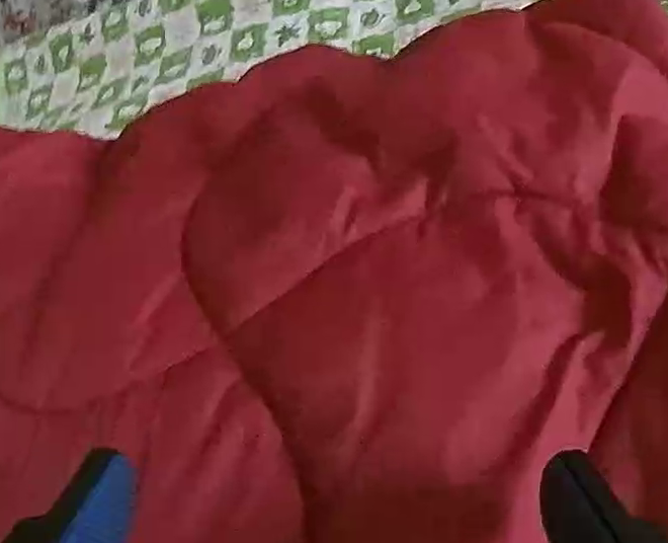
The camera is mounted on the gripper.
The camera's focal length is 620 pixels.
between the point at (606,300) and the point at (565,518) which is further from camera
the point at (606,300)
What's the distance from my viewpoint to the point at (17,64)? A rough figure will do.
67 cm
What's the distance to the point at (579,419) from the camera position? A rough figure will do.
15 cm
Let me know the depth of the point at (261,456). A rough figure will do.
16 cm
How far is the point at (200,481) from me, looking through this camera? A rough figure will do.
16 cm
